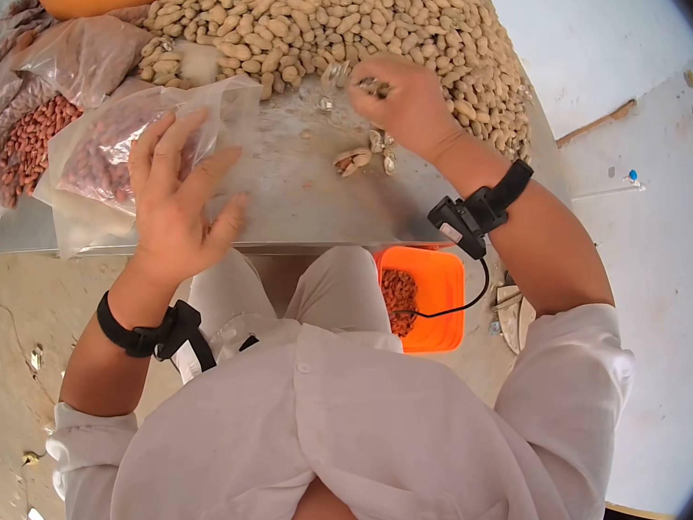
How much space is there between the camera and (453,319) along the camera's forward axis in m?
0.875

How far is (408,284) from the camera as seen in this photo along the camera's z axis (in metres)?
1.114

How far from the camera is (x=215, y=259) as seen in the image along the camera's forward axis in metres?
0.220

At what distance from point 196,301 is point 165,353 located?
23.5 centimetres

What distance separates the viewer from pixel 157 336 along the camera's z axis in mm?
216

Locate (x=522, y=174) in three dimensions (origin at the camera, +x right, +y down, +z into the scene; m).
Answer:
(0.160, -0.075, 0.212)

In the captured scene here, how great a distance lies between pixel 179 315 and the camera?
253 millimetres

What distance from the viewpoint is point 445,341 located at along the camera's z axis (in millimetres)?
898

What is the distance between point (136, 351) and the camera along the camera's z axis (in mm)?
203

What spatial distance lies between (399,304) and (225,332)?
0.750 meters

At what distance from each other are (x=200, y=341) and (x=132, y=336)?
0.259 metres

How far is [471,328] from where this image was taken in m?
1.285

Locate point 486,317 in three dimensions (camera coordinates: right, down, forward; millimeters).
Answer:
(733, 293, 1329)

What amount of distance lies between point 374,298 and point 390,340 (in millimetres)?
102

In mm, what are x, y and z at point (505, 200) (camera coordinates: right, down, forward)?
(137, -51, 212)

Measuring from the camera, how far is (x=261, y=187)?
272 mm

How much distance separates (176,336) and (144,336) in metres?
0.055

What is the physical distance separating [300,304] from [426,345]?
559mm
